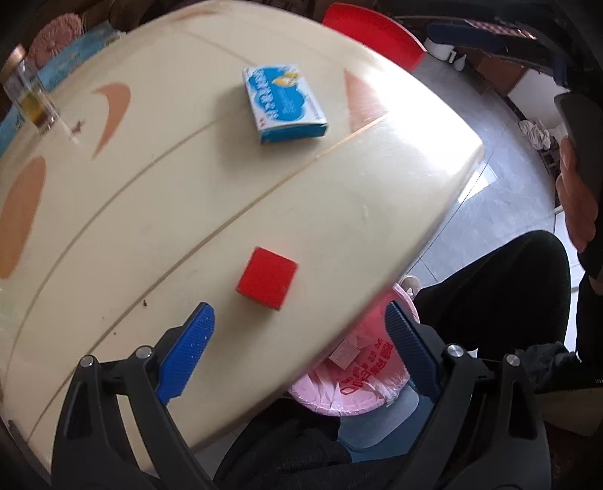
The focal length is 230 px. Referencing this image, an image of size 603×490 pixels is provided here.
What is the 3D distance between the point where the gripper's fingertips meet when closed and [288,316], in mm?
32

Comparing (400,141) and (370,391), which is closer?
(400,141)

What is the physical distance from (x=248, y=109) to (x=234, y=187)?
0.312 feet

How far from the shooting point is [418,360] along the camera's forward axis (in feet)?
0.24

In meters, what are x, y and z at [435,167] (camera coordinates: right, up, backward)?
(0.147, 0.083, -0.215)

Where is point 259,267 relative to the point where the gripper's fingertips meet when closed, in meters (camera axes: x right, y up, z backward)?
(-0.024, 0.021, -0.002)

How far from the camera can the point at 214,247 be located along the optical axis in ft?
0.53

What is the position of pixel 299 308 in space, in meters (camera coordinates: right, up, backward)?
(-0.001, -0.046, -0.159)

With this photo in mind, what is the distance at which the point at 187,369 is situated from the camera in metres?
0.08

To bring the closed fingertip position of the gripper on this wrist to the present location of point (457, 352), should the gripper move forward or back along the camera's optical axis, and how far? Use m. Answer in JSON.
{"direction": "back", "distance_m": 0.066}

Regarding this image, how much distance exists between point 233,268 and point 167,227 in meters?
0.07

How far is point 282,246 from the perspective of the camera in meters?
0.17

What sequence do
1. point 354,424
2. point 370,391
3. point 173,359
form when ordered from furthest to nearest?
1. point 354,424
2. point 370,391
3. point 173,359

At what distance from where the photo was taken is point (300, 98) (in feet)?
0.61

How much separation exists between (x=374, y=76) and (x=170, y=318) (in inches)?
14.28

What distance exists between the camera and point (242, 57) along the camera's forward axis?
23.2 centimetres

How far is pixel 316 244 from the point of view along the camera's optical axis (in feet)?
0.57

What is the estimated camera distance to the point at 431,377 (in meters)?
0.06

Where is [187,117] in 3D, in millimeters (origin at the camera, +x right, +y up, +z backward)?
(-118, 131, -194)

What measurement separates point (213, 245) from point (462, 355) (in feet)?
0.54

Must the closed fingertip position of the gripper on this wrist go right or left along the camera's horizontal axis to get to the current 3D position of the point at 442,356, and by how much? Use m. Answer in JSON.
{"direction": "right", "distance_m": 0.052}

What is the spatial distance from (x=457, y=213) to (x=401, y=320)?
2.957 feet

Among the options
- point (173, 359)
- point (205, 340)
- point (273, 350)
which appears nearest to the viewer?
point (173, 359)

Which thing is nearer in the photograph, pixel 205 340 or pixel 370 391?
pixel 205 340

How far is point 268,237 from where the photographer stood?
17.0 centimetres

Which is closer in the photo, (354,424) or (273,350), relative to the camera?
(273,350)

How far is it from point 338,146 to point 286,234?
0.326 ft
